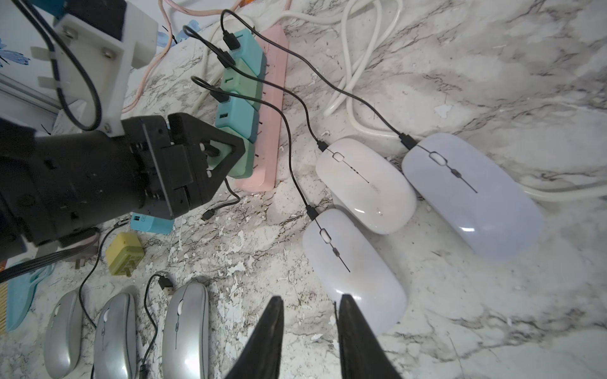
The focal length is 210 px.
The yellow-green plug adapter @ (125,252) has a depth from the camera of 30.1 cm.
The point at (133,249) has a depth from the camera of 31.0 cm.
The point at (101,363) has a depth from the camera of 26.6 cm.
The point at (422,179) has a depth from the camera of 18.3 cm.
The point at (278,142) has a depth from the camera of 28.4 cm.
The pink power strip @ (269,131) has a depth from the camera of 26.0 cm.
